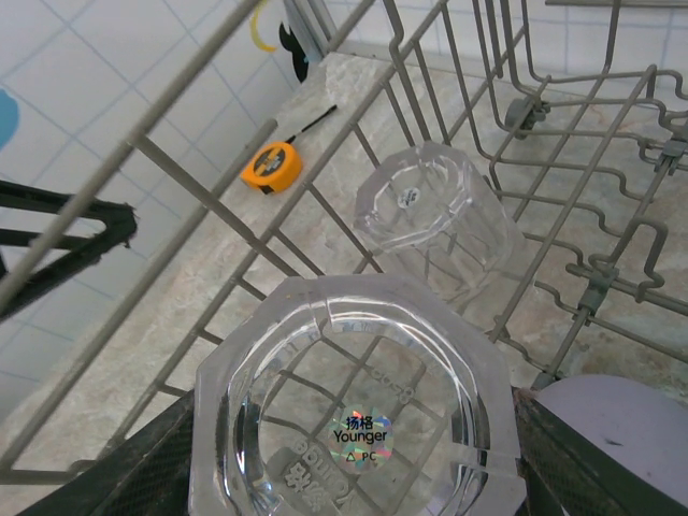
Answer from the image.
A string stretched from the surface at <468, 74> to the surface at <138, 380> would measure 45.9 centimetres.
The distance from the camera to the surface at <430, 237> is 20.0 centimetres.
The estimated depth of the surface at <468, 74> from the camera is 44.0 centimetres.
